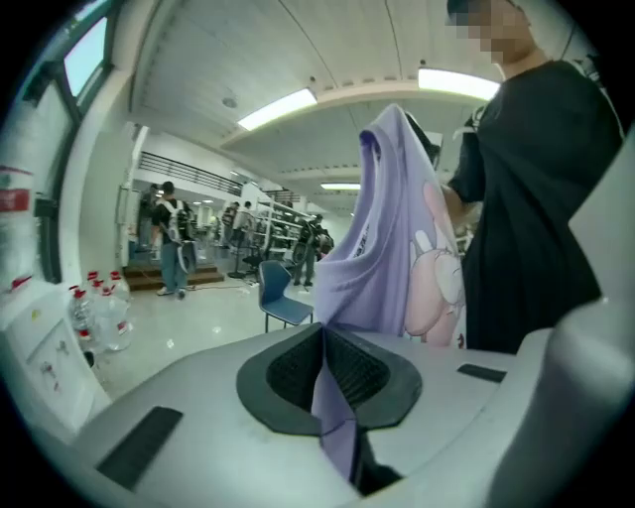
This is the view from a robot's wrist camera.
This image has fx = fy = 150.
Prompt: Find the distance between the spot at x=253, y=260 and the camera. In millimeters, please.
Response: About 3165 millimeters.

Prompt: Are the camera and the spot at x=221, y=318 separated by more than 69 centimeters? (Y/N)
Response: Y

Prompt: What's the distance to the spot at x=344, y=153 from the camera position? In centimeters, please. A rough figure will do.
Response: Close to 269 centimeters.

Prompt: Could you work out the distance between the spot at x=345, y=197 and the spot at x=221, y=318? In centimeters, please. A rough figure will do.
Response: I'd say 418 centimeters.

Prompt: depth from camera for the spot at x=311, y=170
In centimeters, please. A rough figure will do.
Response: 362 centimeters from the camera.

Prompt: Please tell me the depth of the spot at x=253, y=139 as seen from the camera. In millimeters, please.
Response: 2359 millimeters or so.

